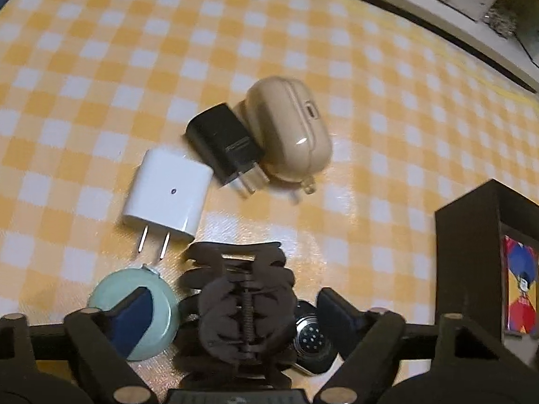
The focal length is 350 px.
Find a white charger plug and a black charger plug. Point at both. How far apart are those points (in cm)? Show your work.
White charger plug: at (167, 194), depth ≈ 18.8 cm
Black charger plug: at (224, 144), depth ≈ 21.3 cm
Offset in the image plane ≈ 4.5 cm
Depth offset = 21.3 - 18.8 = 2.5 cm
Distance = √(offset in the image plane² + depth offset²) = √(4.5² + 2.5²) = 5.1 cm
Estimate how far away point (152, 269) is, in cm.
19.5
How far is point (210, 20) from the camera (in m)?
0.270
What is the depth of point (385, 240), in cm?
24.3
